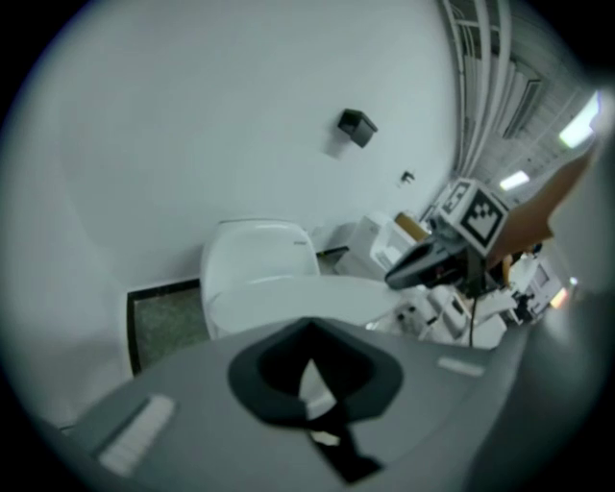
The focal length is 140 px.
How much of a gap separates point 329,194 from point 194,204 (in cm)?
71.4

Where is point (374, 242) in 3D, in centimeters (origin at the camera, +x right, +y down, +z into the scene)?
(46.8, -2.7, 98.4)

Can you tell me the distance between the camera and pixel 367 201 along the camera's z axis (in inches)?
46.98

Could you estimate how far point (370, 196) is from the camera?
1166 millimetres

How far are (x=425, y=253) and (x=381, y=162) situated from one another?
3.365ft

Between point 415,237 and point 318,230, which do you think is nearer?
point 318,230

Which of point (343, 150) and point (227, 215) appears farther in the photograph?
point (343, 150)

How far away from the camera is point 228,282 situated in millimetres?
388

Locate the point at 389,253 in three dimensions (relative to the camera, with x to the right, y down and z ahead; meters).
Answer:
(0.612, 0.052, 1.014)

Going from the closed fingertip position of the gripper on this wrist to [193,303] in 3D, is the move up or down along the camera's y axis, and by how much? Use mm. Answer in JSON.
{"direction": "down", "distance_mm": 263}

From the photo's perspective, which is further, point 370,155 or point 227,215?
point 370,155

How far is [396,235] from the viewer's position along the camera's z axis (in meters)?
1.56

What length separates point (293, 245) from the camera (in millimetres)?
494

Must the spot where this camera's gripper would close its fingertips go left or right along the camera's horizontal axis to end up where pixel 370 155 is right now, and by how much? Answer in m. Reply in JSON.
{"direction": "right", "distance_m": 0.391}

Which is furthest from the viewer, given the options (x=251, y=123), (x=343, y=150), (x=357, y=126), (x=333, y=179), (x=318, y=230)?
(x=318, y=230)

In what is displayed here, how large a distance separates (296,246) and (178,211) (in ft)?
1.56

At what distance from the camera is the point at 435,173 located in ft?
6.31

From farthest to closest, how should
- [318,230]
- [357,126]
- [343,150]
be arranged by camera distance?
[318,230] > [343,150] > [357,126]

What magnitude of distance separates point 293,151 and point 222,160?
0.29 meters

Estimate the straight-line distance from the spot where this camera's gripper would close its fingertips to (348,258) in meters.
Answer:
1.19

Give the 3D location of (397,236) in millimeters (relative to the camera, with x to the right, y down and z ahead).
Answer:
(1042, -112, 1549)

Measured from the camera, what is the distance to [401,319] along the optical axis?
3.675ft

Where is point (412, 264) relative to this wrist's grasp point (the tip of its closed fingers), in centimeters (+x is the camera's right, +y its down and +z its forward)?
(14.7, -2.6, 7.9)

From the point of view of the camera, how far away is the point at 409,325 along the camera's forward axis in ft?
3.65

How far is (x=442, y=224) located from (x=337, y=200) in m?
0.83

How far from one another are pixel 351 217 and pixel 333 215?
0.25 m

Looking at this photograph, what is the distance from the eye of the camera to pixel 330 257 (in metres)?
1.47
